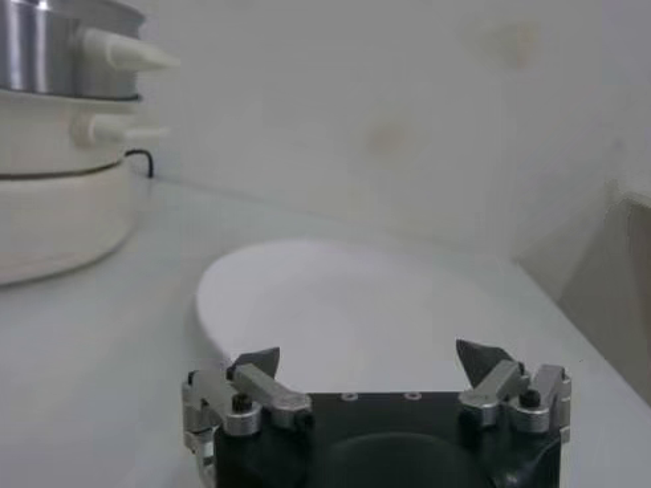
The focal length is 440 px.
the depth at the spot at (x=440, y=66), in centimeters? 65 cm
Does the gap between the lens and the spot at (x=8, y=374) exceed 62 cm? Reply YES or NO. NO
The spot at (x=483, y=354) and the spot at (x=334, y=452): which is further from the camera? the spot at (x=483, y=354)
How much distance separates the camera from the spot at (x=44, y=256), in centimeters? 36 cm
